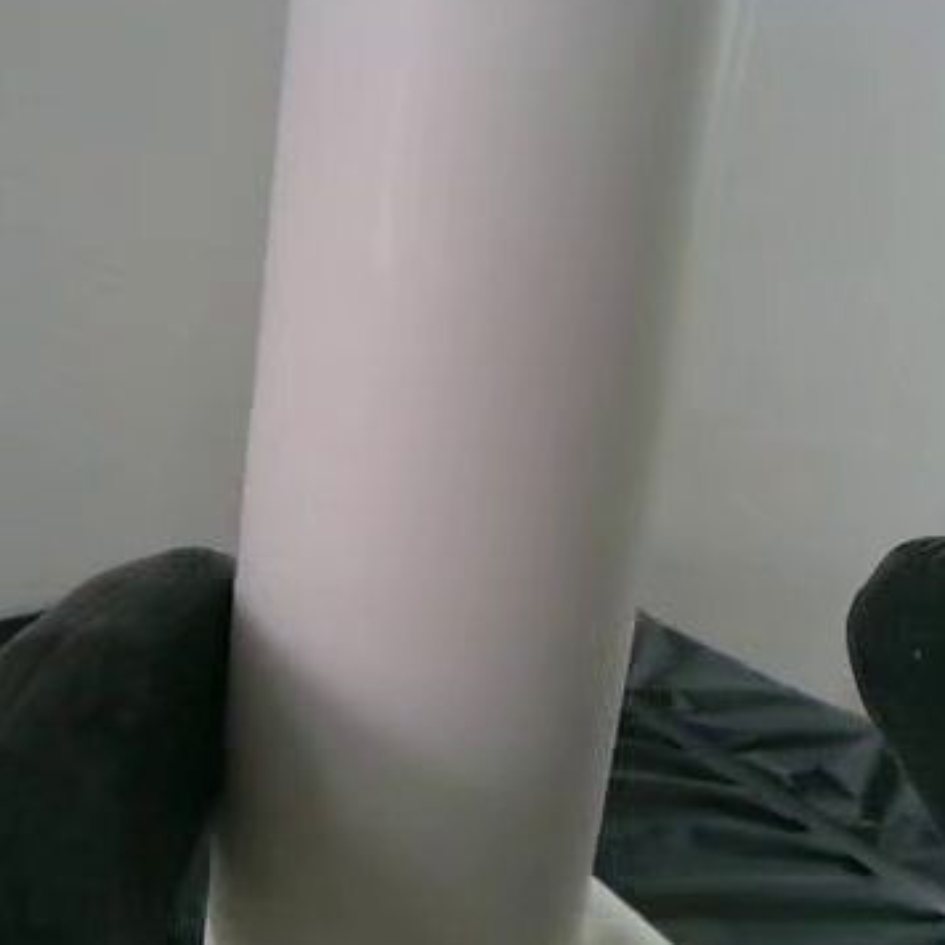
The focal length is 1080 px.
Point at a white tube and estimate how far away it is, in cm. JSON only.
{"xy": [492, 86], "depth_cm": 7.1}
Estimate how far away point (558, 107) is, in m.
0.07
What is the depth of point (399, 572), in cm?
7.6
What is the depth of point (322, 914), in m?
0.08
